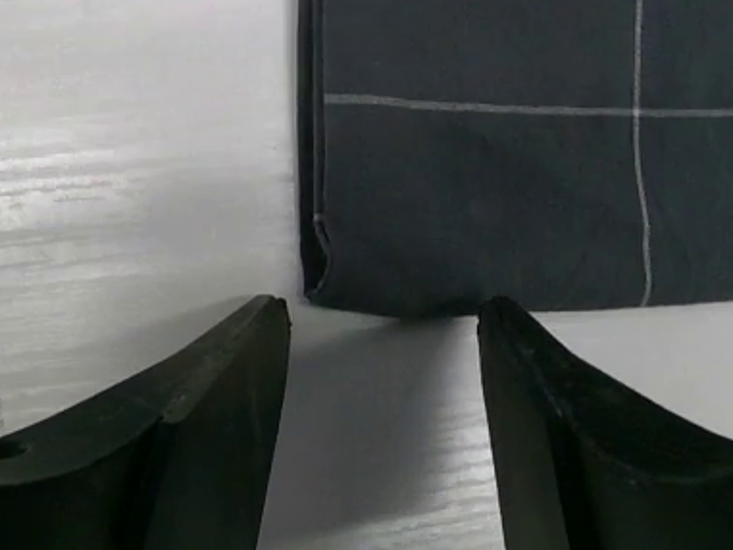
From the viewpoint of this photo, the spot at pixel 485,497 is 6.3 in away.
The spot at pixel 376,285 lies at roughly 5.8 in from the camera.
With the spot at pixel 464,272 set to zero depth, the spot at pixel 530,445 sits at -2.2 in.
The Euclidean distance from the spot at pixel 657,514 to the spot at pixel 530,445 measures 1.9 in.
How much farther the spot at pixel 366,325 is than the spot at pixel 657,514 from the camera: 4.1 in.
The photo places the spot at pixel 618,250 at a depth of 6.2 in.
